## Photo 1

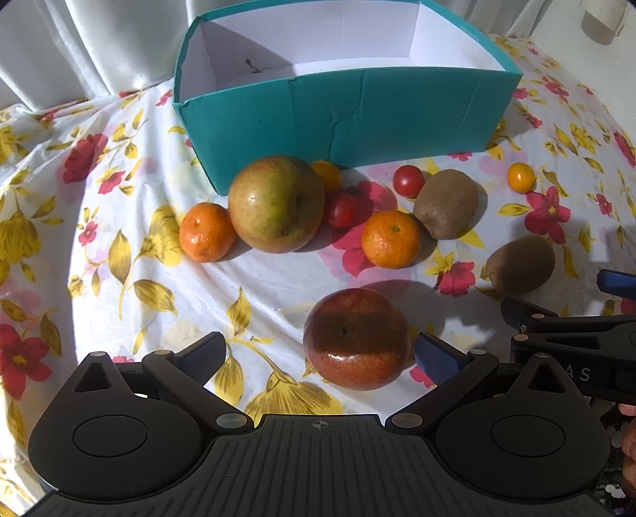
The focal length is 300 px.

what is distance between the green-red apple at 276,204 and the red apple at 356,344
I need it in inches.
3.9

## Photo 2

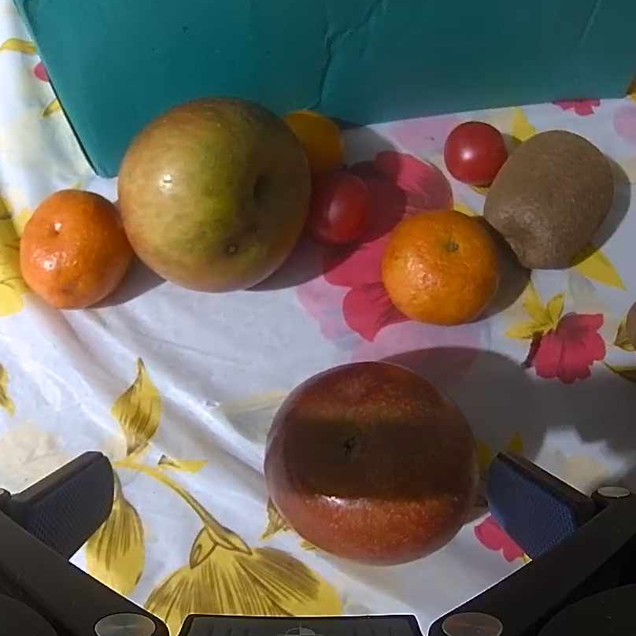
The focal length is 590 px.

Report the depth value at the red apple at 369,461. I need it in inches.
6.4

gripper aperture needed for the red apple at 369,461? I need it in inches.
2.5

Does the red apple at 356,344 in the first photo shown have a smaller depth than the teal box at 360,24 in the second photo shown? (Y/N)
Y

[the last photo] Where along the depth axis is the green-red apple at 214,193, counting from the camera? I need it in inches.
7.2

